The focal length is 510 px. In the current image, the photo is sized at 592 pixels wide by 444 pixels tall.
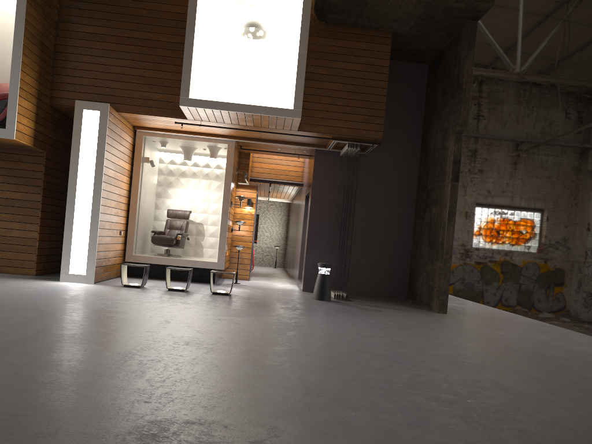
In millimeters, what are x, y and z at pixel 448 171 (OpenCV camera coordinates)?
(2727, -1358, 9130)

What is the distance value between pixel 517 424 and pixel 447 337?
128 inches

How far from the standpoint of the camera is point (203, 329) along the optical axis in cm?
546

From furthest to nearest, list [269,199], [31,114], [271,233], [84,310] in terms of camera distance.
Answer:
[271,233]
[269,199]
[31,114]
[84,310]

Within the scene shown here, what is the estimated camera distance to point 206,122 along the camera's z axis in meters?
9.41

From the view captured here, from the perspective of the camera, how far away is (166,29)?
30.3 feet

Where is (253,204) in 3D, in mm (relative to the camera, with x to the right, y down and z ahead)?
(-1025, -1029, 12353)

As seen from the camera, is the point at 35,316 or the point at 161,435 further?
the point at 35,316

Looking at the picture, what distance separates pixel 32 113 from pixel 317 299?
5792 millimetres

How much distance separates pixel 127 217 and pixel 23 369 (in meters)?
7.48

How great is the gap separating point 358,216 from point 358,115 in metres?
2.29

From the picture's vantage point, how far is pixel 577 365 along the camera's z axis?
17.5 feet

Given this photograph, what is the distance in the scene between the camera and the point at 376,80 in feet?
31.2

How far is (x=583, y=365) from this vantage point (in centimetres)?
537

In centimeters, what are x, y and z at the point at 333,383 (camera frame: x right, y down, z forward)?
(28, 100, 376)

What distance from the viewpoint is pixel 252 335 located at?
5.35 metres

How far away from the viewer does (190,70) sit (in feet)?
27.4

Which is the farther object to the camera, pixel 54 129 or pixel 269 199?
pixel 269 199

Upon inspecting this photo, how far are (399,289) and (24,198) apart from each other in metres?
7.50

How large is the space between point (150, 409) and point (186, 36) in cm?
705

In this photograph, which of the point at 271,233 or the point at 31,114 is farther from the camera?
the point at 271,233

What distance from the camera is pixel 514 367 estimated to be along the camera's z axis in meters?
4.90

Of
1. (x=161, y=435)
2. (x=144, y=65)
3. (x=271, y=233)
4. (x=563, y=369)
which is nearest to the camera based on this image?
(x=161, y=435)
